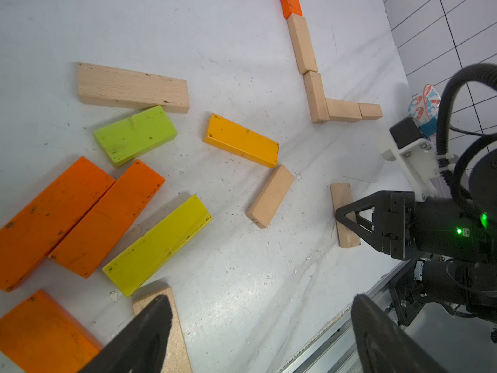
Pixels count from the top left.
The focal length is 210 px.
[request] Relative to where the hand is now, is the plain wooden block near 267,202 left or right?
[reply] right
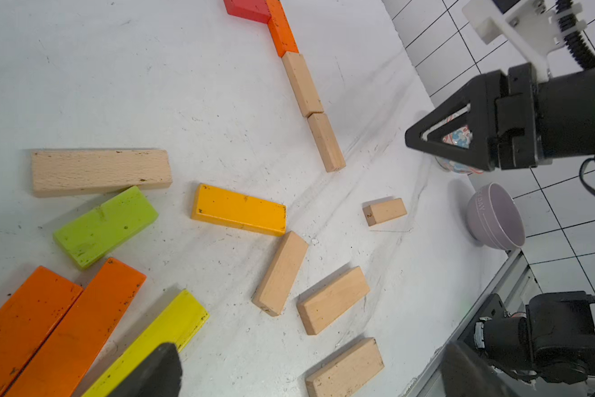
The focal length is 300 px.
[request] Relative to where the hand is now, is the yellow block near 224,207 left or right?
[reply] left
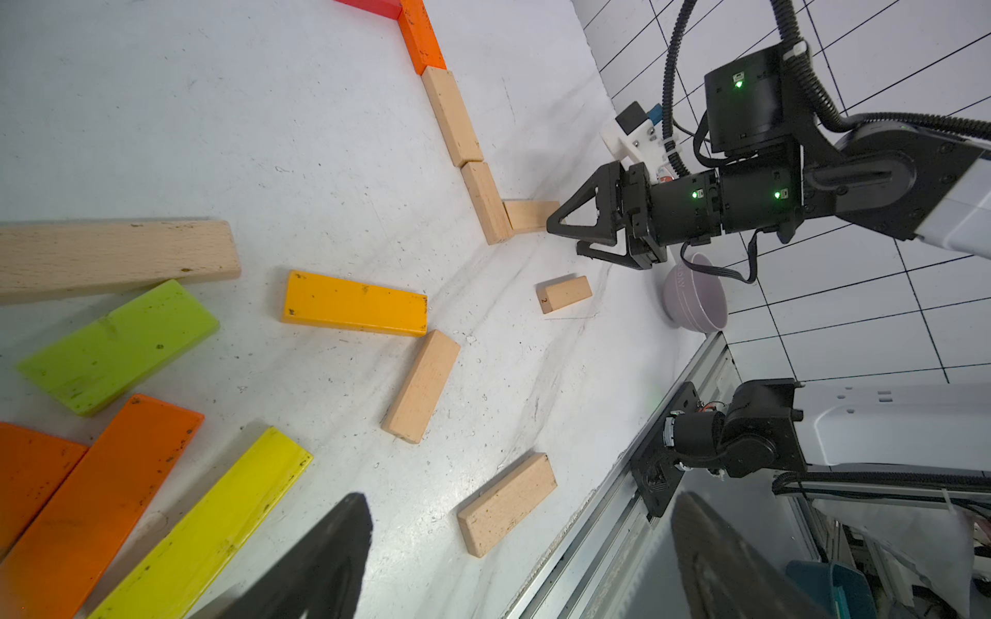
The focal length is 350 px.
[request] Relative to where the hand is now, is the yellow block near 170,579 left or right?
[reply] left
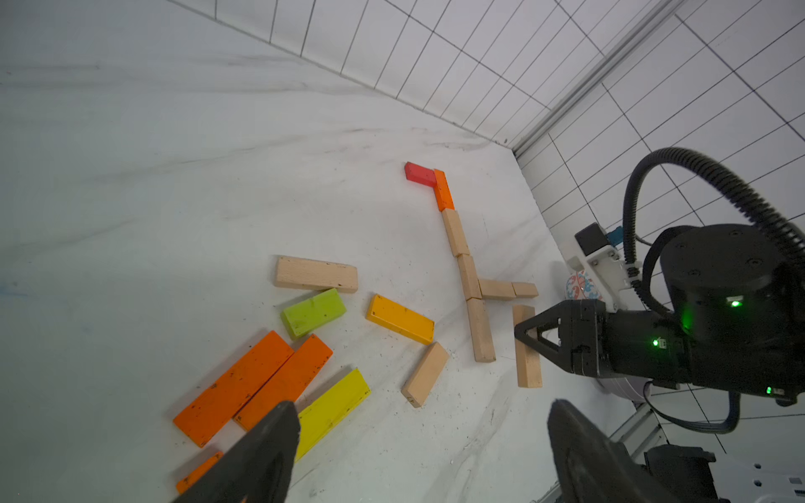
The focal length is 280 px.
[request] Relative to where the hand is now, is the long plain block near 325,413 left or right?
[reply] left
